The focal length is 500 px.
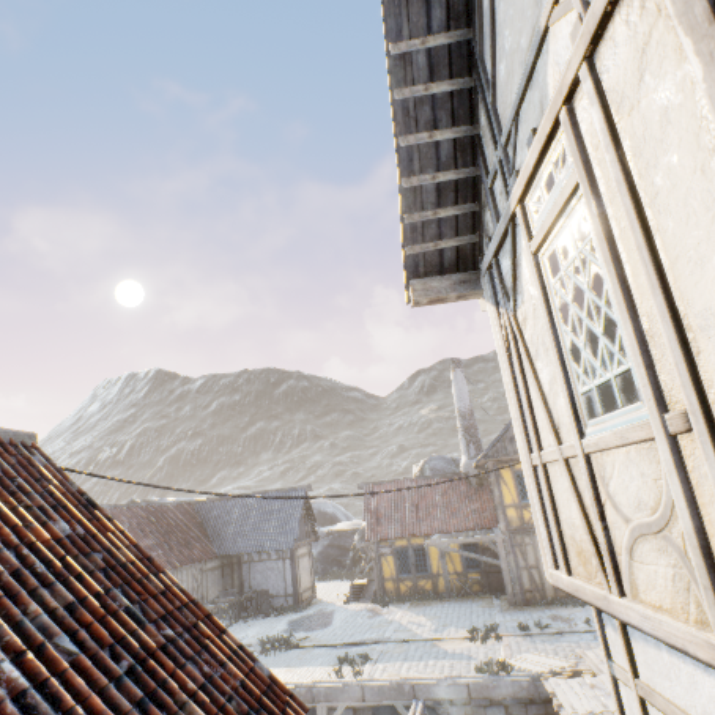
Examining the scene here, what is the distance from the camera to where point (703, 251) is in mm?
2030

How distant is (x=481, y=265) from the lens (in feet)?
17.0

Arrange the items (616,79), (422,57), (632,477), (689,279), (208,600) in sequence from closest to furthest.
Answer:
(689,279) → (616,79) → (632,477) → (422,57) → (208,600)

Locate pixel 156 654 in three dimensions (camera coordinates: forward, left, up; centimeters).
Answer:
(391, 158, -232)

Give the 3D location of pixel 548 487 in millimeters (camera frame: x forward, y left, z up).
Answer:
(4172, -1528, -1044)

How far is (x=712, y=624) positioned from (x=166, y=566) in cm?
2388

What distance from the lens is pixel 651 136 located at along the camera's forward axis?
7.35ft

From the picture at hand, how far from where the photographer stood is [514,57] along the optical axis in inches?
156

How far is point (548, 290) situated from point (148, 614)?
4.23m

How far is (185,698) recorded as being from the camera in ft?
12.0

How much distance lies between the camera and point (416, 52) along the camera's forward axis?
4851mm

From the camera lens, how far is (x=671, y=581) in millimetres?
2609

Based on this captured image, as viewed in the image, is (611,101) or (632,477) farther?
(632,477)

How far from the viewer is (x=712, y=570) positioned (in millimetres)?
2243

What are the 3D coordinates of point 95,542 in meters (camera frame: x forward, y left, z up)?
(4.72, 2.52, -1.77)

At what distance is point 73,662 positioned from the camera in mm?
3215

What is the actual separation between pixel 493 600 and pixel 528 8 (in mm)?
24003

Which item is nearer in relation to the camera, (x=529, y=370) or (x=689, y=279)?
(x=689, y=279)

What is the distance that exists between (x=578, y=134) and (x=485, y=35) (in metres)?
2.35

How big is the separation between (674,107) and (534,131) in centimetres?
174

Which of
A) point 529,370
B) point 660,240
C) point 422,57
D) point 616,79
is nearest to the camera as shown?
point 660,240

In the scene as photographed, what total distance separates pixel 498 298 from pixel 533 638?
16098 millimetres

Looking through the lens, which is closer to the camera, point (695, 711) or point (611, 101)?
point (611, 101)
